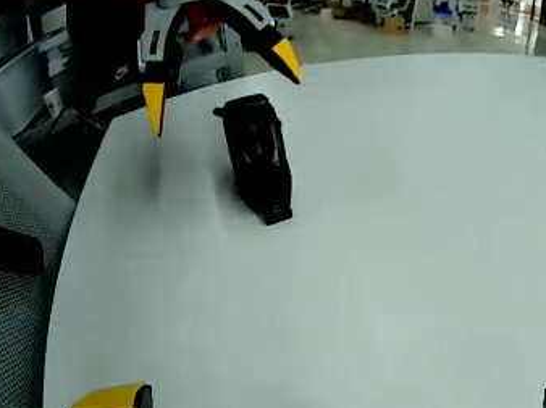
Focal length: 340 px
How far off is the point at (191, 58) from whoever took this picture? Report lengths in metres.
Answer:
Around 1.144 metres.
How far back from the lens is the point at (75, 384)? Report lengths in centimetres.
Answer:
About 18.9 centimetres.
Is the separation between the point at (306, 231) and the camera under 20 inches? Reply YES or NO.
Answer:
YES.
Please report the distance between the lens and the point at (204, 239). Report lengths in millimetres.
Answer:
The depth is 280 millimetres.
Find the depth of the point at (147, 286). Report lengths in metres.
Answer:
The camera is 0.251 metres from the point at (147, 286).
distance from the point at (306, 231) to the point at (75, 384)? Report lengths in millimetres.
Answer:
Straight line: 216 millimetres.
